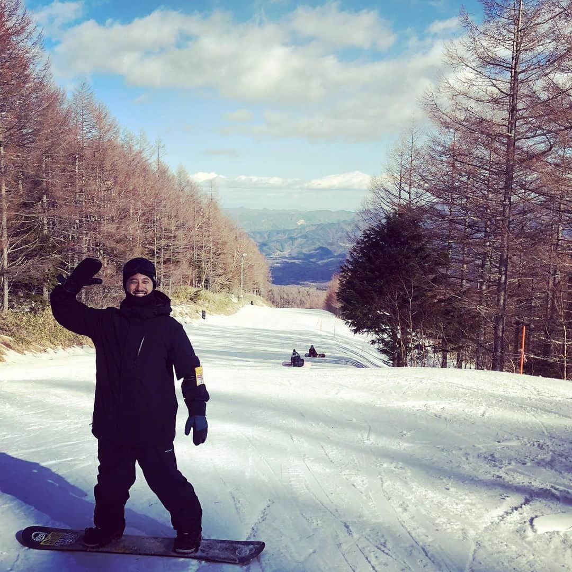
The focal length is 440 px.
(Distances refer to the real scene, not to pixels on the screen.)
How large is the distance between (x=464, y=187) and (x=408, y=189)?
6.26 metres

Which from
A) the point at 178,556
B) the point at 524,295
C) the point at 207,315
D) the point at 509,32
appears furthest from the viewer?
the point at 207,315

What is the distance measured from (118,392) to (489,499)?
10.5 feet

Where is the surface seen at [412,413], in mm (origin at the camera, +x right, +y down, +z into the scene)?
(1805, 1828, 6352)

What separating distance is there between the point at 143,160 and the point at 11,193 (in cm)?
1692

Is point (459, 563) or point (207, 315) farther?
point (207, 315)

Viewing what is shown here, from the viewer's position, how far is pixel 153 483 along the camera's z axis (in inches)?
110

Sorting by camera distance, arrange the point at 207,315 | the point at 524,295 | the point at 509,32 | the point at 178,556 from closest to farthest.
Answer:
1. the point at 178,556
2. the point at 509,32
3. the point at 524,295
4. the point at 207,315

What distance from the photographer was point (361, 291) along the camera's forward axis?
15.6 m

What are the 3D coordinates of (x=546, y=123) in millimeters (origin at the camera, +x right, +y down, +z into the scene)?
(6382, -3980, 10898)

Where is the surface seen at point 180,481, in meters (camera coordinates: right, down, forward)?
(-0.67, 1.24, 2.82)

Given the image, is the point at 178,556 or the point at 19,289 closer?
the point at 178,556

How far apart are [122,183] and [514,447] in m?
20.3

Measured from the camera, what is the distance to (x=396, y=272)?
49.1 feet

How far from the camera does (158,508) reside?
350 cm

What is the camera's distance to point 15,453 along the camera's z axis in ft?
14.7

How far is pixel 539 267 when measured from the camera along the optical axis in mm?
11969

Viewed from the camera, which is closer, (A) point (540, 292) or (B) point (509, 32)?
(B) point (509, 32)

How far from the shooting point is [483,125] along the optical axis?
1205 centimetres

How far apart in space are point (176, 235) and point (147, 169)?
4.99 m

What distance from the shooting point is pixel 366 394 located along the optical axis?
24.2ft

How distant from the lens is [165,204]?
3138 cm

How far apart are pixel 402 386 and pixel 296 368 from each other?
345 centimetres
